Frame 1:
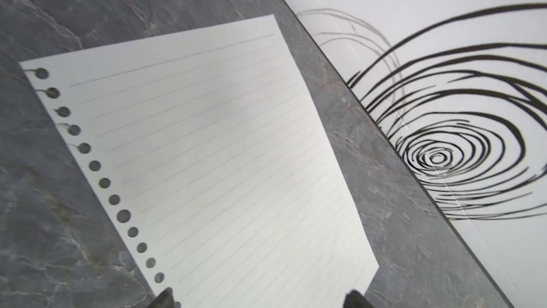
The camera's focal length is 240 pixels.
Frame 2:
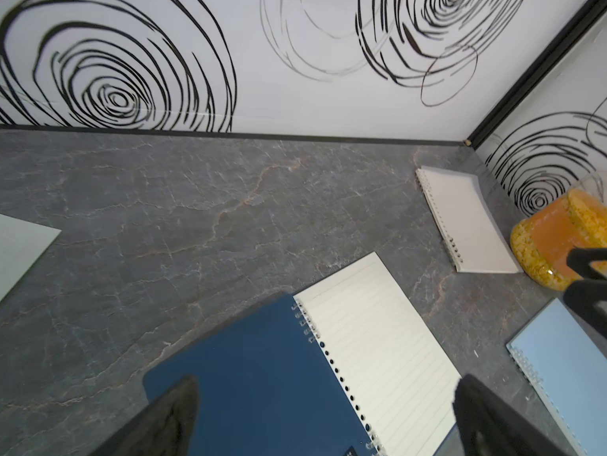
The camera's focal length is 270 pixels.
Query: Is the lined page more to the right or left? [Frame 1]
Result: left
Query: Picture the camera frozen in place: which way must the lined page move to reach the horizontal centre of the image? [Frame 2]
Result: left
